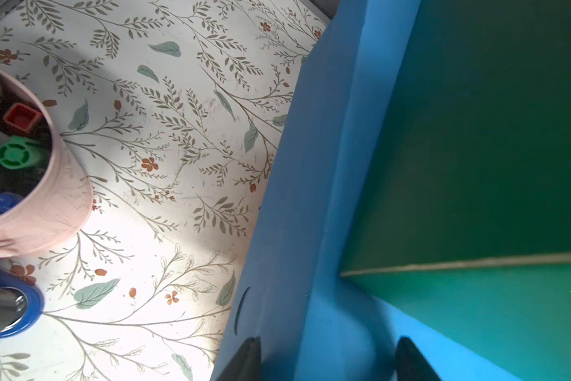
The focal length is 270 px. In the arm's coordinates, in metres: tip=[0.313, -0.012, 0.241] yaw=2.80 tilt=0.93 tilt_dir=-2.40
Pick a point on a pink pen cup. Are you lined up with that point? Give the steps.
Pink pen cup: at (51, 214)
Where the gripper would land if it went straight down: (325, 351)
Gap right in the picture ≈ -0.117 m
Gap up in the picture ≈ 0.063 m
Picture right, in the arm's axes = (cos(yaw), sin(yaw)) = (cos(2.80), sin(2.80)) = (-0.942, 0.335)
Picture up, in the arm's axes = (-sin(yaw), cos(yaw)) = (-0.335, -0.942)
Move = gap right * picture right + gap up * picture up = -0.117 * (-0.942, 0.335) + 0.063 * (-0.335, -0.942) = (0.089, -0.099) m
Goal = tip + move = (0.313, -0.012) + (0.089, -0.099) = (0.402, -0.111) m
Distance to move = sqrt(0.089^2 + (-0.099)^2) = 0.133 m
Lined up (within 0.02 m)? 0.133 >= 0.02, so no
